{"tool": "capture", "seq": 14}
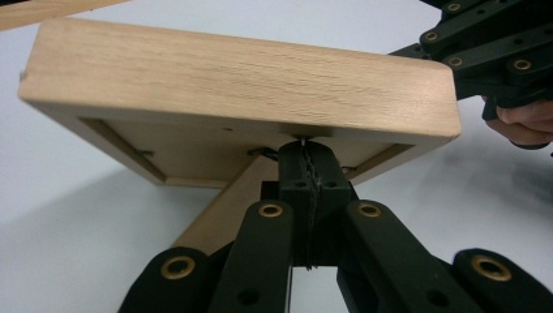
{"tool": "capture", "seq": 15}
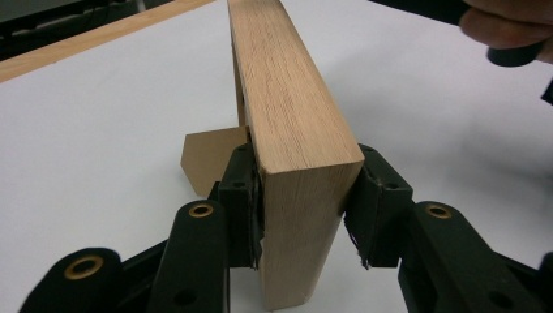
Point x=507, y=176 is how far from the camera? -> Roughly 8.8 in
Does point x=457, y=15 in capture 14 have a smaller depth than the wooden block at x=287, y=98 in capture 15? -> Nope
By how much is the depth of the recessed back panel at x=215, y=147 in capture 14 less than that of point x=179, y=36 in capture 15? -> 10.1 in
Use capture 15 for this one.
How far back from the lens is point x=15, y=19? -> Roughly 61.1 in
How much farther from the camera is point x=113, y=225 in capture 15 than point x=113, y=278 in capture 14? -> 1.7 in
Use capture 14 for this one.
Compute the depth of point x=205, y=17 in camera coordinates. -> Roughly 12.9 in
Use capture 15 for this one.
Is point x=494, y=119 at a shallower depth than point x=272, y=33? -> Nope
